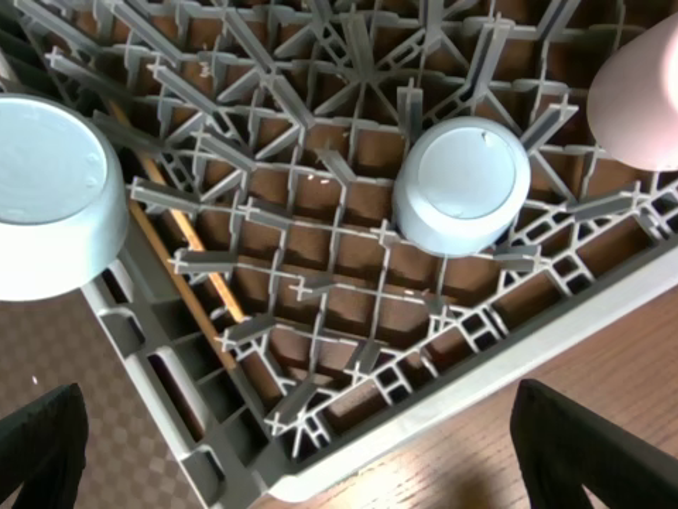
- Distance of point (356, 106) from the lens? Tell me briefly.
- Estimated at 316 mm.
- How far would I have to move to get from point (356, 106) to point (165, 289) in a straight line? Answer in a sentence.
- It's about 186 mm.
- What's the distance to point (377, 407) from the camera position? Tell me briefly.
- Close to 326 mm.
- How far does point (4, 321) lie from the point of view of this shot? Tell me briefly.
- Close to 379 mm.
- From the camera, how far is point (165, 289)? Tell me briefly.
- Looks like 321 mm.
- If you stretched a string from point (215, 243) straight to point (240, 375), how long would it be? Tell me briefly.
- Approximately 101 mm.
- Distance from camera to point (240, 375): does it exceed 470 mm? Reply YES or NO.
- NO.
- which one closer to camera, point (589, 474) or point (215, 243)? Tell me briefly.
- Point (589, 474), it seems.
